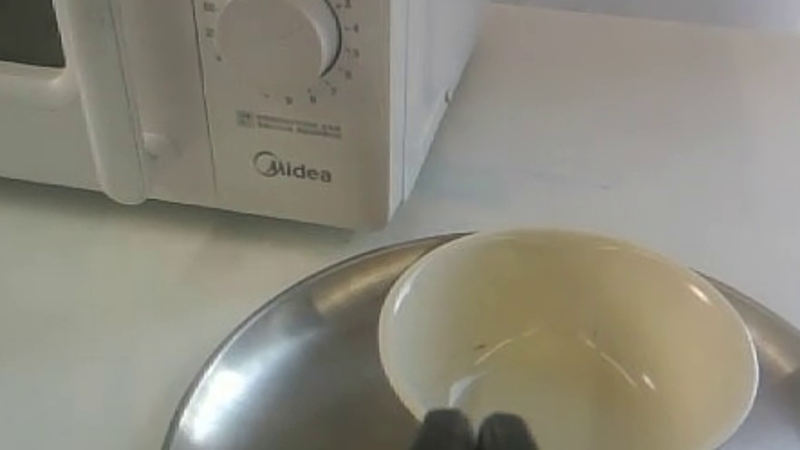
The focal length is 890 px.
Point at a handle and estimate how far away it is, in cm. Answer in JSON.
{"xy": [111, 112], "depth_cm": 37.5}
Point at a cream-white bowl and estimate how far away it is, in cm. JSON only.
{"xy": [580, 333], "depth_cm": 36.2}
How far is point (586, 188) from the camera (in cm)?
51.1
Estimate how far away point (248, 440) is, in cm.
32.6
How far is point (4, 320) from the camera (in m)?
0.384
